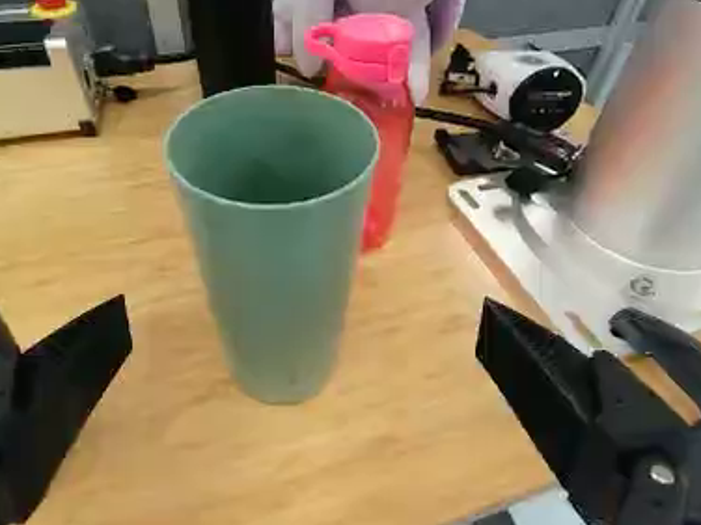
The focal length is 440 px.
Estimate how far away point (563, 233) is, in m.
0.360
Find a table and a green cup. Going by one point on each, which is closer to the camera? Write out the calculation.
Table: pixel (308, 507), depth ~ 22.7 cm
Green cup: pixel (276, 248), depth ~ 16.4 cm
Comparison: 16.4 < 22.7
Closer: green cup
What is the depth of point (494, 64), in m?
0.515
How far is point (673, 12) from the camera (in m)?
0.262
